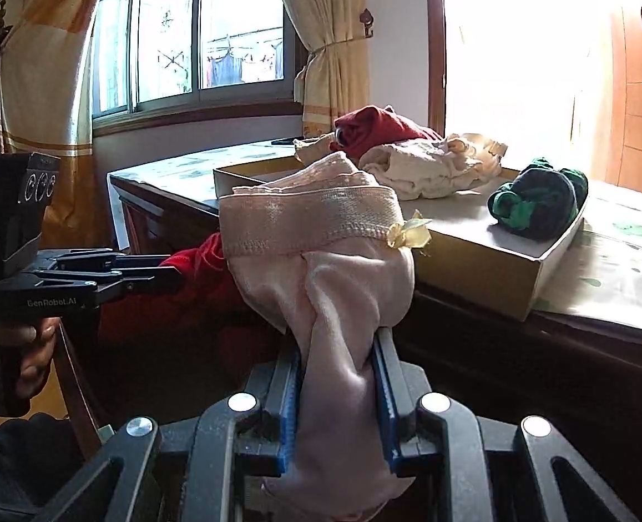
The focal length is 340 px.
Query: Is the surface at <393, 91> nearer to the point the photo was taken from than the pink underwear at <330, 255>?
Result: no
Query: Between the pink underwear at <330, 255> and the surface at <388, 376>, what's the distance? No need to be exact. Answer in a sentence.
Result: From the pink underwear at <330, 255> to the surface at <388, 376> it is 4 cm.
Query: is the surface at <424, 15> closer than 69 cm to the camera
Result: no
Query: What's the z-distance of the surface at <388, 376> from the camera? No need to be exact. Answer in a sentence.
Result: The surface at <388, 376> lies at roughly 9 cm from the camera.
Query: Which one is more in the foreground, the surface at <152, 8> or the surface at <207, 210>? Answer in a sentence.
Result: When the surface at <152, 8> and the surface at <207, 210> are compared by distance to the camera, the closer is the surface at <207, 210>.
